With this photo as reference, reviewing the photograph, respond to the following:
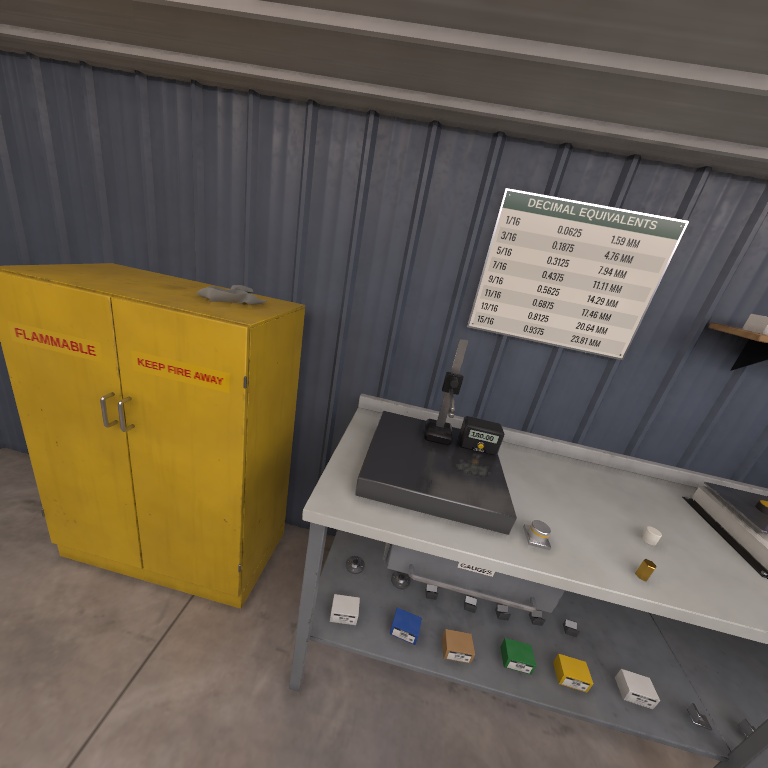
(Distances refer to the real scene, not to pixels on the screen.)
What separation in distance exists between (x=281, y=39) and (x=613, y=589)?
1756mm

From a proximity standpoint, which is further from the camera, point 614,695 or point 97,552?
point 97,552

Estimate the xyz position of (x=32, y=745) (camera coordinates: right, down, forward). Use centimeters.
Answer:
(-107.8, 110.9, 103.8)

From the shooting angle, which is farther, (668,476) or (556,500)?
(668,476)

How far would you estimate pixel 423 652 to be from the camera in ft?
3.99

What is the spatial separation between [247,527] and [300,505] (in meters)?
0.58

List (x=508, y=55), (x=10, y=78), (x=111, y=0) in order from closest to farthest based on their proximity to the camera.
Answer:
(x=508, y=55) < (x=111, y=0) < (x=10, y=78)

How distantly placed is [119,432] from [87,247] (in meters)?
0.97

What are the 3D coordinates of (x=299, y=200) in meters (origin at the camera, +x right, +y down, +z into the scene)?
(-0.338, -0.735, 1.356)

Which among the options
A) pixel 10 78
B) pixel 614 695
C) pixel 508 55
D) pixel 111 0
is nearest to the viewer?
pixel 508 55

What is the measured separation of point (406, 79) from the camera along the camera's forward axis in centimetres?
102.7

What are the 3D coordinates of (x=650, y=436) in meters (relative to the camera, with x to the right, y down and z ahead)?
(1.164, 0.229, 1.479)

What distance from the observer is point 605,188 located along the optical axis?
1194mm

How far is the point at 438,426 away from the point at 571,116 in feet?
3.50

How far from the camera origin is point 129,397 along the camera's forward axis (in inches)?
45.52

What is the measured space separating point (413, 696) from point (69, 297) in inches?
73.98

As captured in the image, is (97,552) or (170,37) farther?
(97,552)

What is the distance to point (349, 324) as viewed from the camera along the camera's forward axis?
1.51 metres

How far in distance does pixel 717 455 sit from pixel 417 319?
142.4 cm

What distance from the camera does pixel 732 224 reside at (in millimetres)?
1175

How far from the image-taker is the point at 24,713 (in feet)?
3.60

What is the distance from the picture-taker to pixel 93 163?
1.42 m

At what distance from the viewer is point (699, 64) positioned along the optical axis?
2.583 ft
